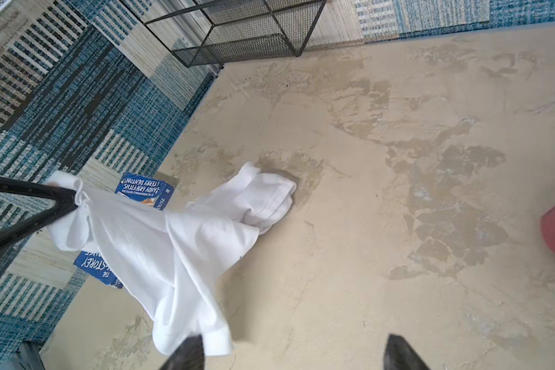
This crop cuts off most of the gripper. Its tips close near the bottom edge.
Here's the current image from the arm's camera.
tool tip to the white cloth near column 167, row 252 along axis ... 19.8 cm
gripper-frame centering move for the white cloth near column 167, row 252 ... left: 13.1 cm; down: 12.1 cm
